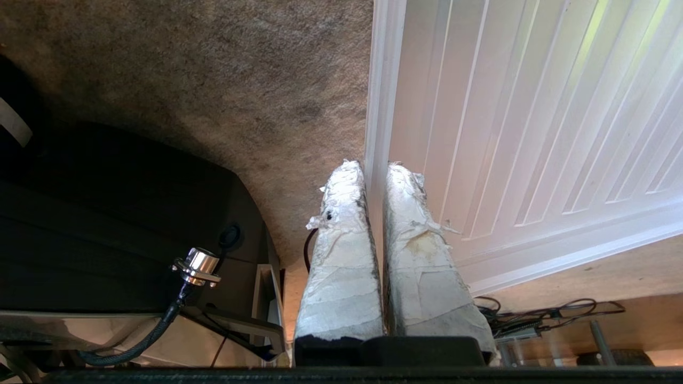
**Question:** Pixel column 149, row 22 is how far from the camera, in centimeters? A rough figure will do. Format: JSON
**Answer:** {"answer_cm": 31}

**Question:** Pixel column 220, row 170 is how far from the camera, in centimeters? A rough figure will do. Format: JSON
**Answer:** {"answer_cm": 46}

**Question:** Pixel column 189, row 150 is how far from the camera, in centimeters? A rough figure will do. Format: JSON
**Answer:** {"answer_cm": 45}

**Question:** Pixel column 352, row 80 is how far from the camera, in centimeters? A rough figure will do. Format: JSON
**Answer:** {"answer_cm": 37}

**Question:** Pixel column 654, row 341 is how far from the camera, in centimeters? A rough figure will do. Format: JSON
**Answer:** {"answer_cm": 167}

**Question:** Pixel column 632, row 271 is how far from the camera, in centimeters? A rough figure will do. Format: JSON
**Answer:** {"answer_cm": 90}

